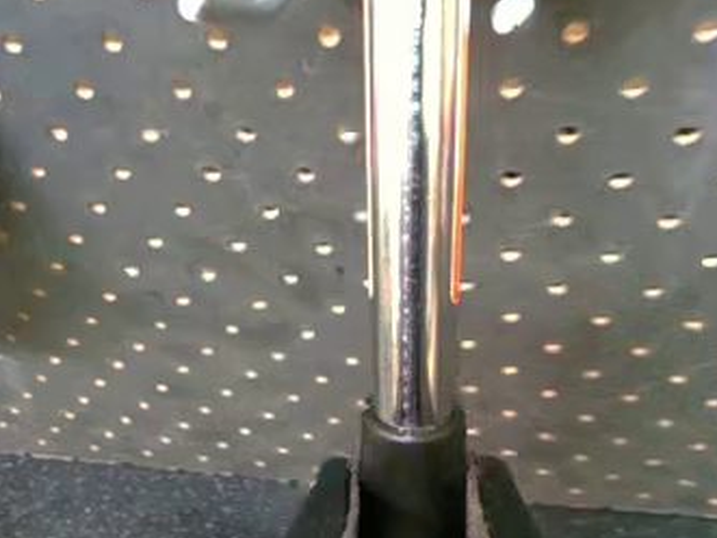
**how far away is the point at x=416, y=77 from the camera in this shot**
Approximately 68 mm.

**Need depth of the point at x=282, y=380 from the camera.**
Approximately 255 mm.

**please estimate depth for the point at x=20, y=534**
Approximately 319 mm.

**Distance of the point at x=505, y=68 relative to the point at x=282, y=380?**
Approximately 147 mm.

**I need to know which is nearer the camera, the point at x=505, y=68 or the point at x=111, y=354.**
The point at x=505, y=68.

